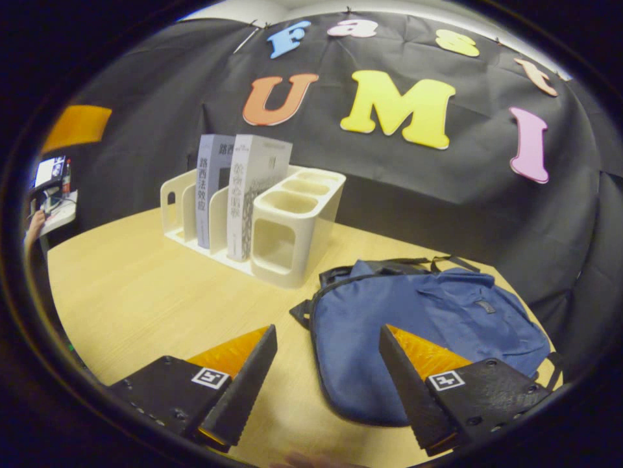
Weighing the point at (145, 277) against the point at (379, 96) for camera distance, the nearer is the point at (145, 277).
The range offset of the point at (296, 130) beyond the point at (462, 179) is 19 centimeters.
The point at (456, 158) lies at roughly 50 centimeters from the camera.
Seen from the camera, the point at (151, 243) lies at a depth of 41 centimeters.
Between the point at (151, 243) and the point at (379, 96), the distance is 83 centimeters.
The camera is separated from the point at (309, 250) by 35 centimeters.
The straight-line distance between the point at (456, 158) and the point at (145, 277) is 85 centimeters.
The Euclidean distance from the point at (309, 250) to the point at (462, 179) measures 53 centimeters.
